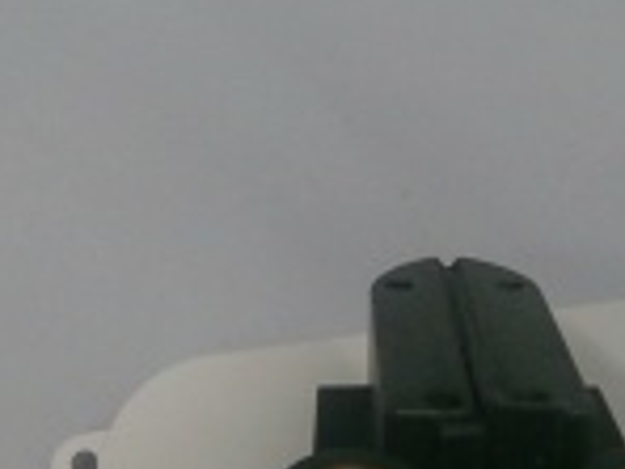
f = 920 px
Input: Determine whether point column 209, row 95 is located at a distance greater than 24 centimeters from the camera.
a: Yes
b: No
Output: b
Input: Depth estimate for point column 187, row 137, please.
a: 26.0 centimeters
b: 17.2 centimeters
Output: b
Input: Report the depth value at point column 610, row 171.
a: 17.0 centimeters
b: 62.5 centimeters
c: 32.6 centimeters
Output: a
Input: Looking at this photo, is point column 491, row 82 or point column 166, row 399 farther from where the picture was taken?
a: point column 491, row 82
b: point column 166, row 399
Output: a
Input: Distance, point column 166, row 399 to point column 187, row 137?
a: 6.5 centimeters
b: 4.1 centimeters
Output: a
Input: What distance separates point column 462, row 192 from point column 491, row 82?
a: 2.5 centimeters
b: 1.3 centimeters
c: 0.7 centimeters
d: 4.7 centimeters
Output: a
